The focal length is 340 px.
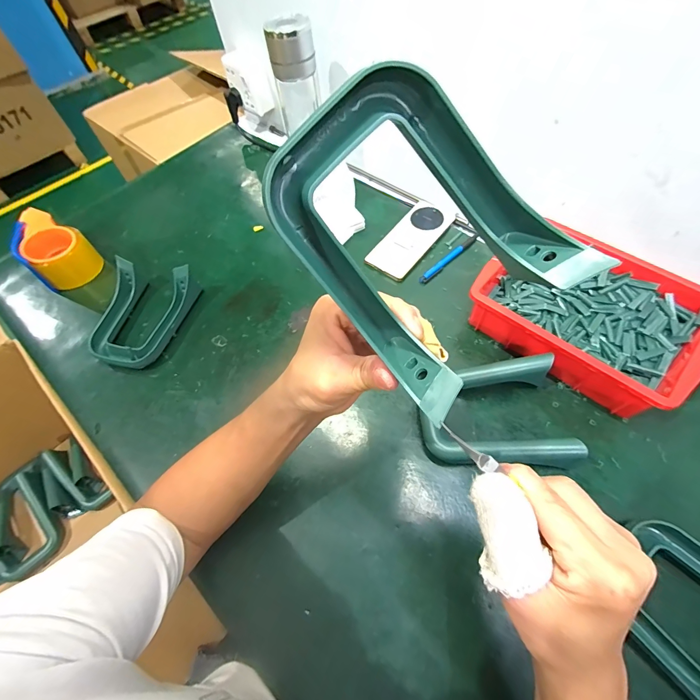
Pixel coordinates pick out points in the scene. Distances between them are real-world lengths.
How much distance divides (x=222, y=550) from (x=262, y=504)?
6.0cm

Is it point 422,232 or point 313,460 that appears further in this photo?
point 422,232

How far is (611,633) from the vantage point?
0.170m

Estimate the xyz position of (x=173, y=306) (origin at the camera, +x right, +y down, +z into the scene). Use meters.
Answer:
(-0.268, -0.066, 0.522)

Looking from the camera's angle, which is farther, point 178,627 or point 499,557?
point 178,627

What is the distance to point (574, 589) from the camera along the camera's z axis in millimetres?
173

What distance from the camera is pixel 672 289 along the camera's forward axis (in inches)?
17.26

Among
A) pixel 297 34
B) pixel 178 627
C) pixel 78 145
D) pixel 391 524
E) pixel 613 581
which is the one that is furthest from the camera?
pixel 78 145

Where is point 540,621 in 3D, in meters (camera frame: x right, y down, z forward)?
(0.100, 0.143, 0.181)

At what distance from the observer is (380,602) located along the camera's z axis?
0.350 m

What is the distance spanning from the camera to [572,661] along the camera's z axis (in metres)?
0.178

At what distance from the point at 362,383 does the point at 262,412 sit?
98 mm

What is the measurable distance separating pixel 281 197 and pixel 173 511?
0.926ft

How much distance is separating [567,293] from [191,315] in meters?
0.552

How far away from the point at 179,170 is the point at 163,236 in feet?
0.613

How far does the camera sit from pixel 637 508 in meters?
0.375

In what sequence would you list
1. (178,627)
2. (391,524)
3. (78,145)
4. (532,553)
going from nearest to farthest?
1. (532,553)
2. (391,524)
3. (178,627)
4. (78,145)

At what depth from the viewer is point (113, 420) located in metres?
0.466

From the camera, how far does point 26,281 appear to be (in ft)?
1.958

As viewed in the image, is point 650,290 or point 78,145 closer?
point 650,290

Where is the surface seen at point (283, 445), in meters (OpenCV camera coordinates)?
(-0.056, 0.081, 0.294)

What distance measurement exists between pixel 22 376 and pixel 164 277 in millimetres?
286

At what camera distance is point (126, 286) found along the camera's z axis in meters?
0.551
